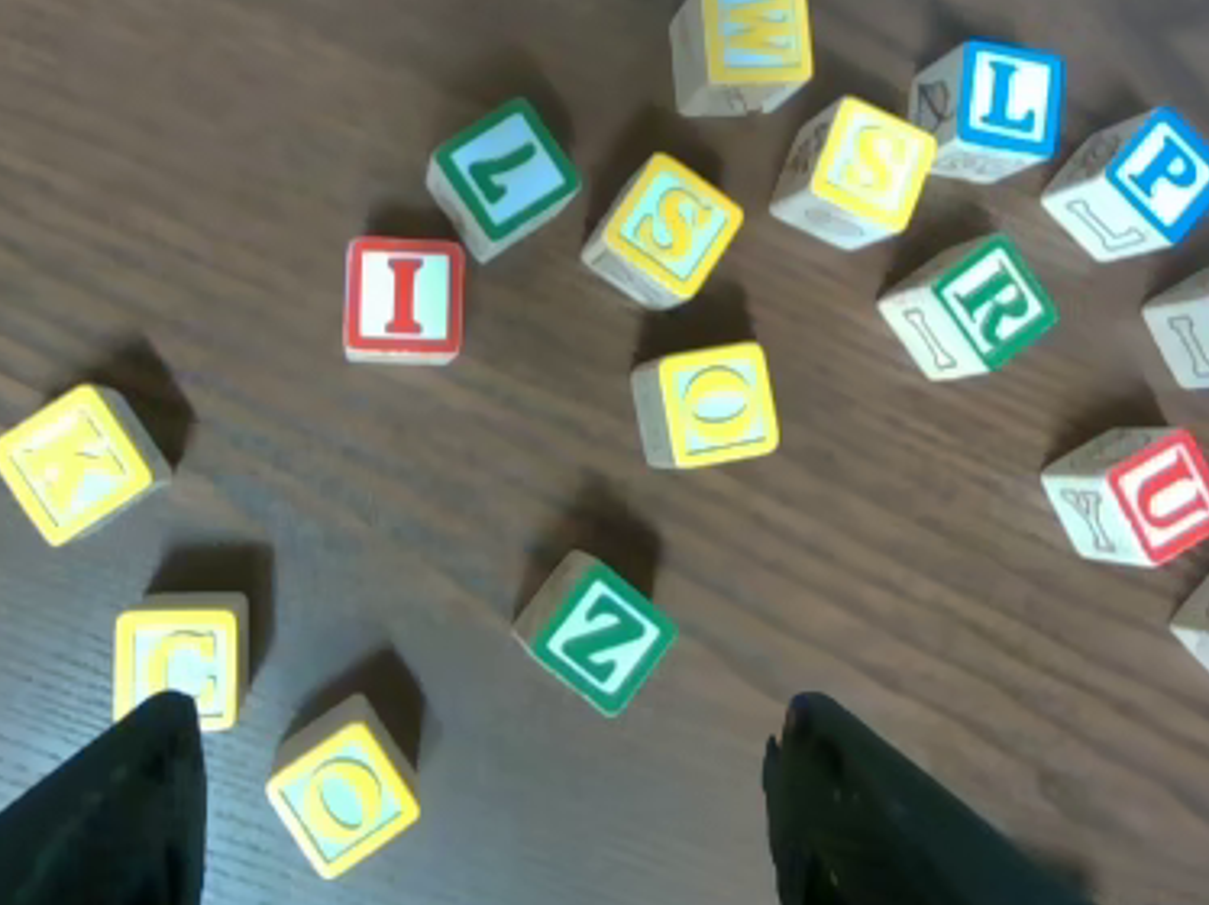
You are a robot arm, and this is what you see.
**Question:** If a robot that mixes up left and right were told to grab the one on the left in this view, which of the yellow wooden cube at (337, 787) or the block at (670, 224) would it grab?
**Answer:** the block

**Question:** Coming at the block at (670, 224) from the side opposite the yellow wooden cube at (337, 787): is that the right or left in the camera image?
**Answer:** right

**Question:** With y pointing up, when moving the mouse from the yellow wooden cube at (337, 787) to the block at (670, 224), is the vertical offset positive or negative?
**Answer:** positive

